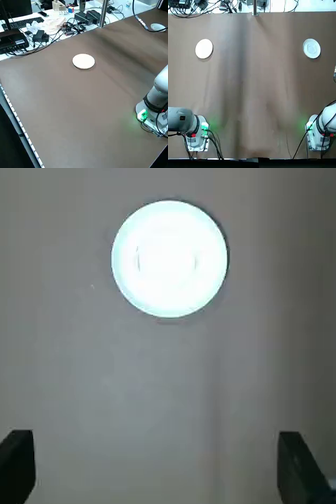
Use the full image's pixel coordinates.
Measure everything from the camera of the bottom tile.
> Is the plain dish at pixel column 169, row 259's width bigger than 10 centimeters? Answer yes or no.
Yes
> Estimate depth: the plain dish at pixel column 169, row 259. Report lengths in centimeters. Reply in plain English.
Approximately 68.0 centimeters.
